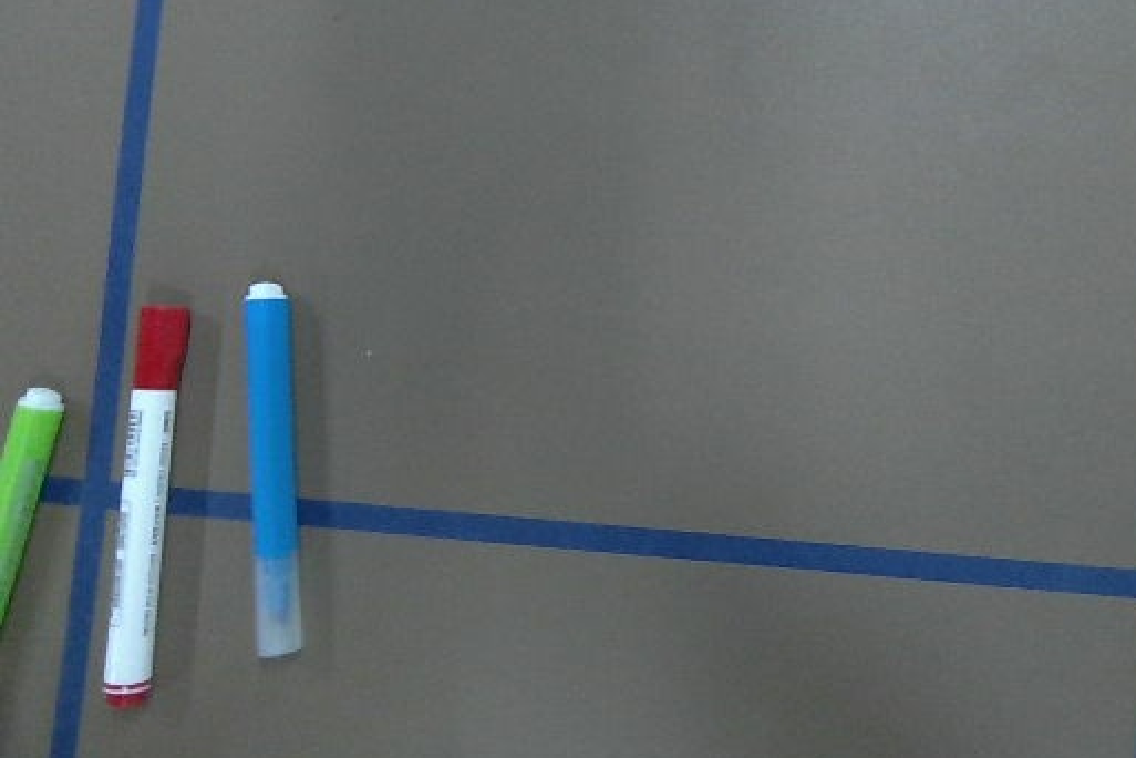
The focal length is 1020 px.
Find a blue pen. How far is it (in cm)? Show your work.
Position in the image: (269, 306)
Endpoints: (266, 282), (280, 654)
Apparent span = √((280 - 266)² + (654 - 282)²) = 372 px
Actual span ≈ 13.4 cm
Depth = focal length · actual span / apparent span = 1020 · 13.4 / 372 = 36.7 cm
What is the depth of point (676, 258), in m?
0.380
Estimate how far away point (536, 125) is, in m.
0.385
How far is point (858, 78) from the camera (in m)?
0.382
